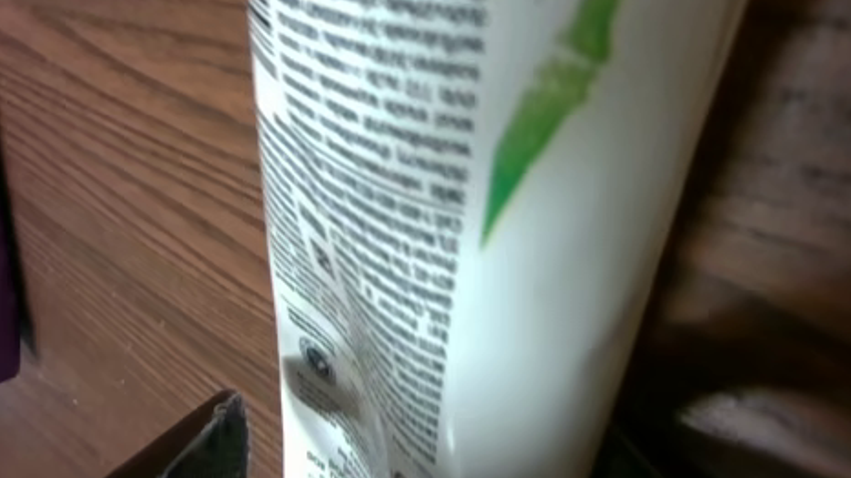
The distance from the fingertips to the tube located at (x=453, y=155) is 5.7 cm.
